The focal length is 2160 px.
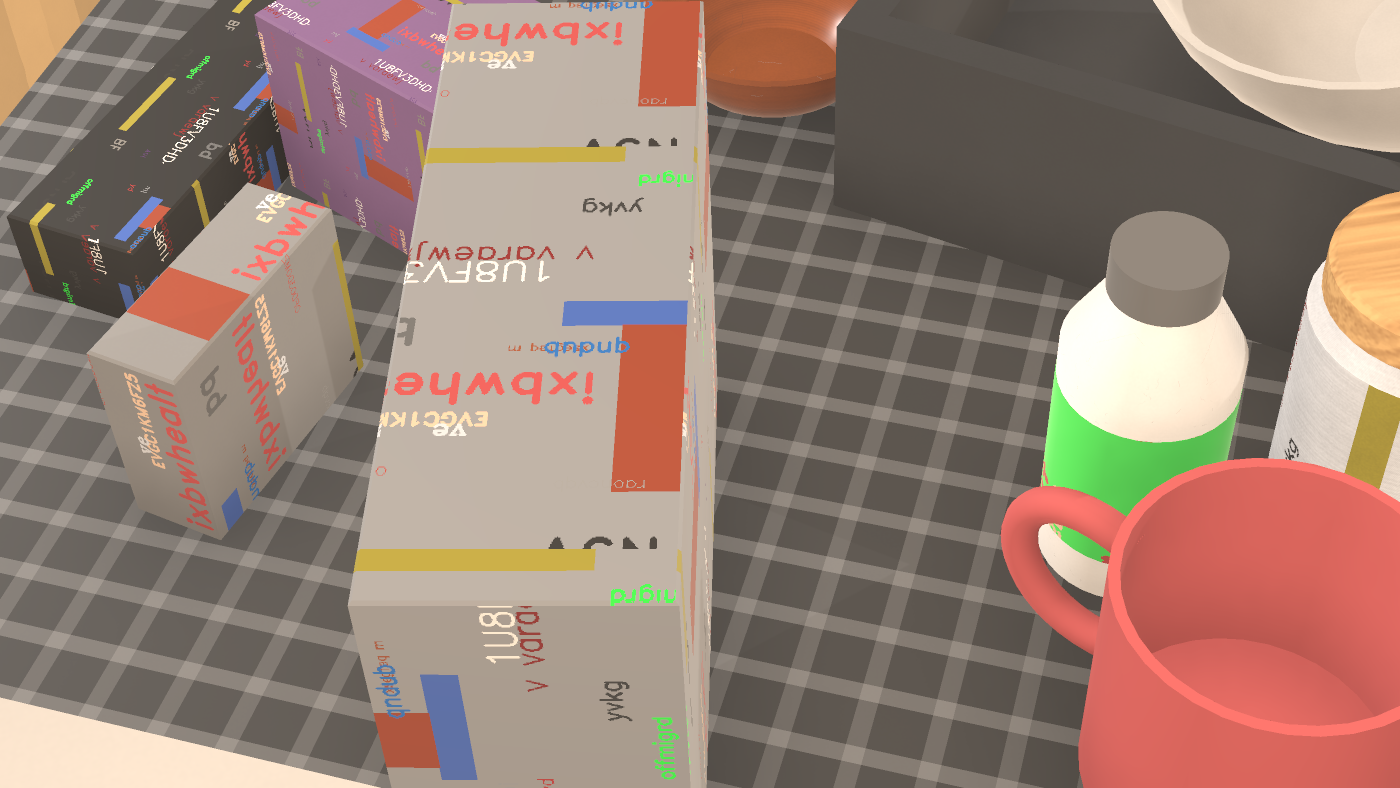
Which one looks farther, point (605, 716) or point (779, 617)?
point (779, 617)

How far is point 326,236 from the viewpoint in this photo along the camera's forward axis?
25.36 inches

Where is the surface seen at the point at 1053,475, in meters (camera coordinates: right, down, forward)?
(0.099, 0.023, 0.603)

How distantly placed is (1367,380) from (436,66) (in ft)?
0.97

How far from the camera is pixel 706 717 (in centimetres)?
57.7

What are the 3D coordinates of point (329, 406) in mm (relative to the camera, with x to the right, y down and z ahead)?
(-116, 4, 678)

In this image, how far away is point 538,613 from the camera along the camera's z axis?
437mm

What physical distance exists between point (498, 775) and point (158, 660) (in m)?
0.17

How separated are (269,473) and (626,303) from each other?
20.3 centimetres

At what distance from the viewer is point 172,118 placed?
72.6 centimetres

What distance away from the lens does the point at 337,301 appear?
0.66m

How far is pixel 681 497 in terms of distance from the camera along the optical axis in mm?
453

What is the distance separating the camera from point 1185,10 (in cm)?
73.5

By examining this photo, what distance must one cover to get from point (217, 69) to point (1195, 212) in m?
0.33

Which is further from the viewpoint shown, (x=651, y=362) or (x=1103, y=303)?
(x=1103, y=303)

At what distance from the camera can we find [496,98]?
547 millimetres

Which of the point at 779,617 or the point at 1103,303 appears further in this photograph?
the point at 779,617
